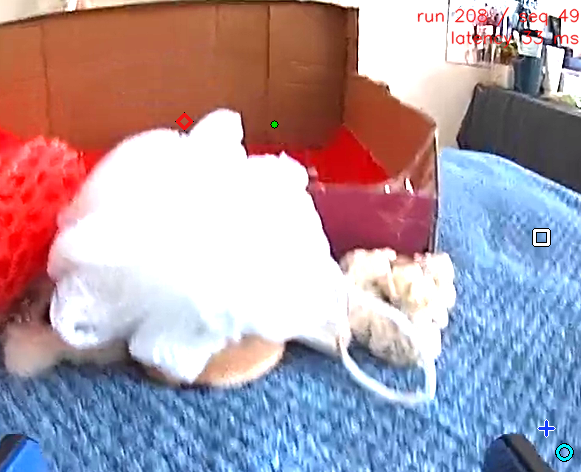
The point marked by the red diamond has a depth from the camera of 18.7 inches.
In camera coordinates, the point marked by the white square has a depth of 12.0 inches.
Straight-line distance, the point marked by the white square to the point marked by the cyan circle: 7.8 inches.
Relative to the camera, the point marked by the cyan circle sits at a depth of 5.3 inches.
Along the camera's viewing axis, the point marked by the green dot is 18.9 inches out.
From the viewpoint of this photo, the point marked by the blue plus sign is 5.7 inches away.
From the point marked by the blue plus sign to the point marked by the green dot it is 15.1 inches.
